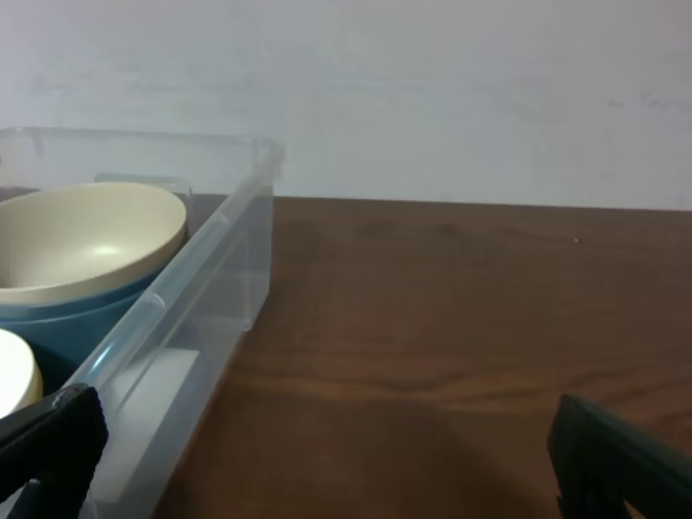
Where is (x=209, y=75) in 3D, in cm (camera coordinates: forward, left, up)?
(52.9, 15.8, 21.2)

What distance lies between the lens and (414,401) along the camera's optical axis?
0.322 meters

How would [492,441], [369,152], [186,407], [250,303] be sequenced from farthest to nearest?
[369,152]
[250,303]
[492,441]
[186,407]

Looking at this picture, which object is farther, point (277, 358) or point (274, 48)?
point (274, 48)

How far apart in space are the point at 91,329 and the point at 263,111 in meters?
0.357

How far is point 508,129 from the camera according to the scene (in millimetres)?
534

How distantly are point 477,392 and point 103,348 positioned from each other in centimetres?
25.3

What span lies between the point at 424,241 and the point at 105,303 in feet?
1.137

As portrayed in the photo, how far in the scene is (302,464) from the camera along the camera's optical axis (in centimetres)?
27.8

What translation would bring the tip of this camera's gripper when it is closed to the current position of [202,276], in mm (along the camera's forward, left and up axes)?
(130, 65, 26)

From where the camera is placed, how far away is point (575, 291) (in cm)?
43.7

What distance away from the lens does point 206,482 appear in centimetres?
26.7

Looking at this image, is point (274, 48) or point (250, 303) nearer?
point (250, 303)

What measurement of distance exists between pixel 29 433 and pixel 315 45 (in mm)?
505

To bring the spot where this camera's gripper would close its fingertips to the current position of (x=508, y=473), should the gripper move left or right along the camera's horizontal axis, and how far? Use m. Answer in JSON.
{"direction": "right", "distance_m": 0.099}

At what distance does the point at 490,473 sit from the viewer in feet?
0.903

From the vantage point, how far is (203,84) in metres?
0.535

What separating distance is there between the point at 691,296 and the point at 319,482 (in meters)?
0.372

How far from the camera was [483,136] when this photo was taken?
54.1cm

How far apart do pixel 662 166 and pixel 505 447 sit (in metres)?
0.424

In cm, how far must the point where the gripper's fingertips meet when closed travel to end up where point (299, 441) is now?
21.5

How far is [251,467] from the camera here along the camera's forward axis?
275 millimetres

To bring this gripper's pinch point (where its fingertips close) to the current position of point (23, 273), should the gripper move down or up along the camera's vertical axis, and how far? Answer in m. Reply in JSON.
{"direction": "up", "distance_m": 0.024}

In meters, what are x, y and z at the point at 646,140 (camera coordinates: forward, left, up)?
(0.531, -0.331, 0.131)

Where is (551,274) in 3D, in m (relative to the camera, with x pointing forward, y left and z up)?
(0.462, -0.197, -0.015)

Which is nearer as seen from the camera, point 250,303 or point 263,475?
point 263,475

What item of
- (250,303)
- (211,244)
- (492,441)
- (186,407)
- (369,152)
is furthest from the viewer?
(369,152)
